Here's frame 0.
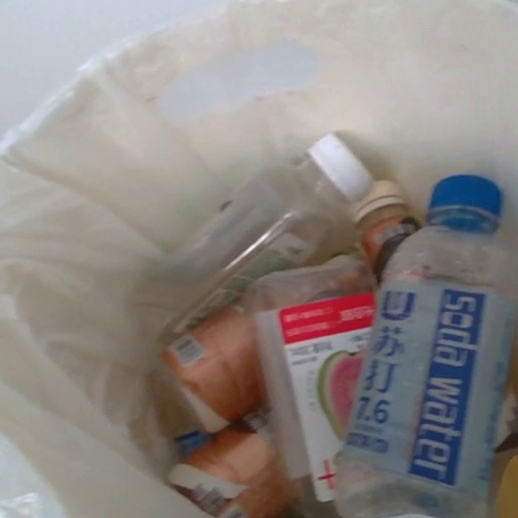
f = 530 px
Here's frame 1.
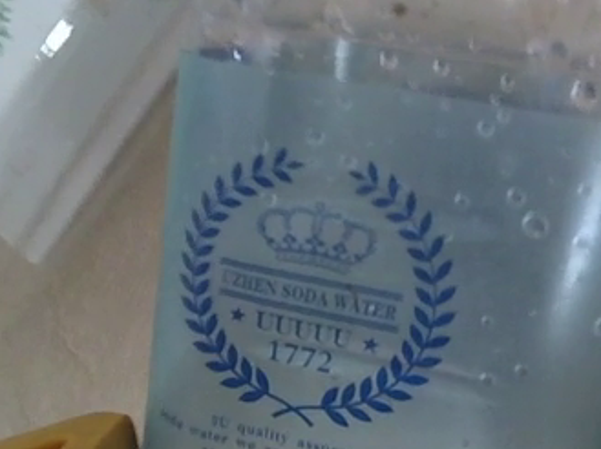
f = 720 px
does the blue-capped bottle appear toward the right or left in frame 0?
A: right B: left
A: right
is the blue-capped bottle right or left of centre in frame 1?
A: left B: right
B: right
